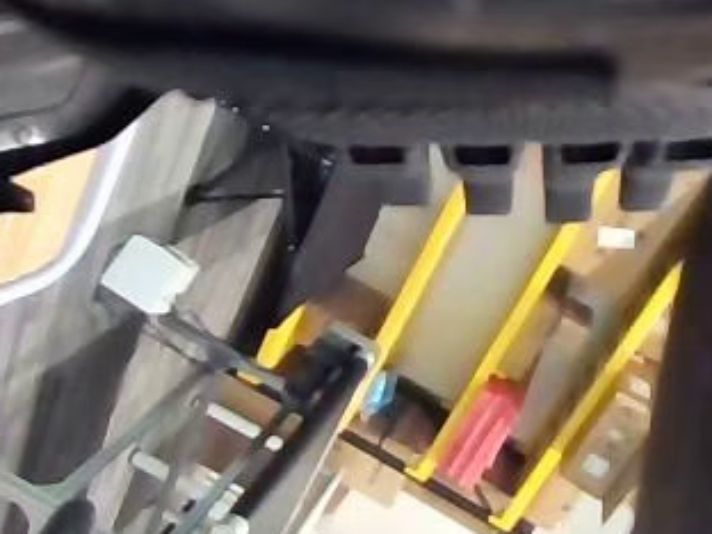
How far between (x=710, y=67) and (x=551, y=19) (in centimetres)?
1.4

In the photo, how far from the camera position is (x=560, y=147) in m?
0.09

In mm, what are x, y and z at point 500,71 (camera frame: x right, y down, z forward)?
(12, -17, 57)

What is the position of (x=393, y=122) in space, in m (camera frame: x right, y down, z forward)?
(0.004, -0.015, 0.074)

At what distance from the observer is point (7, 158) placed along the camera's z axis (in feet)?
1.65

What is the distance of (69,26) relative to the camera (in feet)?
0.20

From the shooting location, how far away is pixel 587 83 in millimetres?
57

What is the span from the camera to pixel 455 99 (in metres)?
0.06

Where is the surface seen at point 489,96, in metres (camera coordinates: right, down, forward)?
(0.012, -0.016, 0.062)

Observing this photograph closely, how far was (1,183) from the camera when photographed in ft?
1.66

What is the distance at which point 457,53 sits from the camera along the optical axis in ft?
0.18

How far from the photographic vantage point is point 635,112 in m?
0.06

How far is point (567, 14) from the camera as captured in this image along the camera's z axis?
4.9 centimetres

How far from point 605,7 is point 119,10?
0.04 metres
